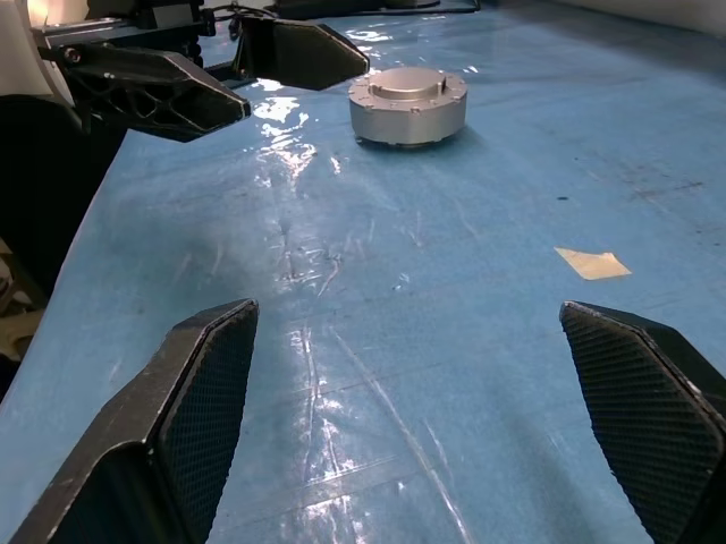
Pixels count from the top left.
Depth reading at the smooth grey lid @ (410,83) in mm? A rough figure will do. Answer: 342 millimetres
depth of point (633,479)
Give it in mm. A rough figure will do. Answer: 76 millimetres
what is distance of point (334,133) to the camera
Give it in mm. A rough figure will do. Answer: 390 millimetres
How far are point (357,390) and the smooth grey lid @ (410,83) from each other in mm? A rough figure will do. Answer: 254 millimetres
